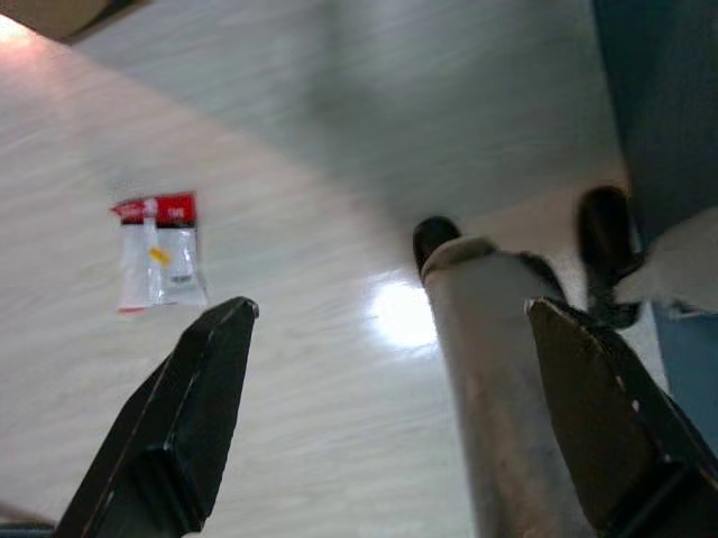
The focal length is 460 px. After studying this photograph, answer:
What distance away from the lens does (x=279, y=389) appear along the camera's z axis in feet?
2.24

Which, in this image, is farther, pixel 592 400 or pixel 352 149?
pixel 352 149

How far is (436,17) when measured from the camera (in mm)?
570

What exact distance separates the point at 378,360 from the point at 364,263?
14.4cm

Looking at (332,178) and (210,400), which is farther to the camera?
(332,178)

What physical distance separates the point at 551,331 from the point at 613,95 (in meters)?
0.57

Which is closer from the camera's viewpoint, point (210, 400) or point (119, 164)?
point (210, 400)

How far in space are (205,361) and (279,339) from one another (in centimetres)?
60.3

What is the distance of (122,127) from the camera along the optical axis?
25.11 inches

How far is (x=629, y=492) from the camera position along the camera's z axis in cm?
6.9

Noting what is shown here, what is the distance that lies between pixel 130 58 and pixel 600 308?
0.71m

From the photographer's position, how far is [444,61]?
0.58 m

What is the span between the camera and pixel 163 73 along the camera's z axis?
615mm

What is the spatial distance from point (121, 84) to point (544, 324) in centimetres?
69.8

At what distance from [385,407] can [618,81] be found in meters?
0.52

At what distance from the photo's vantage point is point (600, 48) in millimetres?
548

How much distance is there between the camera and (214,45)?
596mm

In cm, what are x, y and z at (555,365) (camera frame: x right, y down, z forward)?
(4.1, 2.1, 9.7)

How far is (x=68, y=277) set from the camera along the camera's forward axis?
676mm

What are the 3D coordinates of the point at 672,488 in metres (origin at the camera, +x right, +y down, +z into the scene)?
(0.044, 0.032, 0.066)

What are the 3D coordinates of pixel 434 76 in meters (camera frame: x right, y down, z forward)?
(0.090, -0.242, 0.580)
